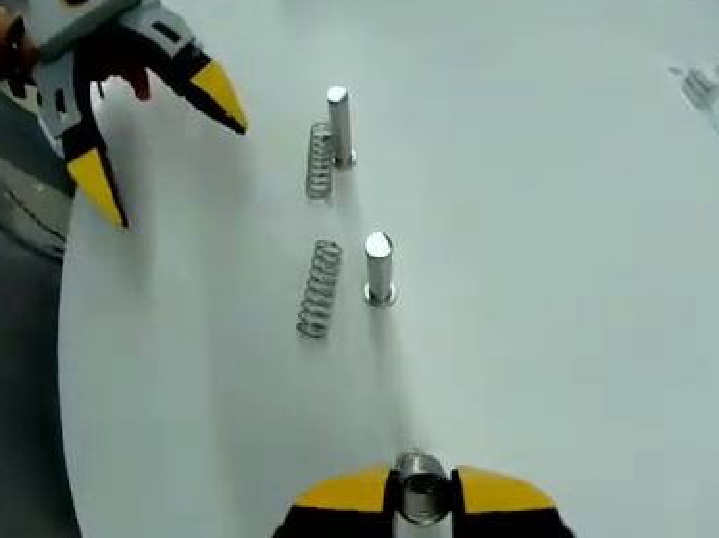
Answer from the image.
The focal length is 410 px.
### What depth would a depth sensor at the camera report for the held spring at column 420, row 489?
4.3in or so.

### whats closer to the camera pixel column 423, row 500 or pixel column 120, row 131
It's pixel column 423, row 500.

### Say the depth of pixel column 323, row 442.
Its depth is about 7.5in.

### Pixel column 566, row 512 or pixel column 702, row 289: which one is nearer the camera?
Pixel column 566, row 512 is nearer.

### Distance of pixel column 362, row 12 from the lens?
Around 13.2in.

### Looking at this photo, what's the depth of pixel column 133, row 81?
Pixel column 133, row 81 sits about 9.6in away.

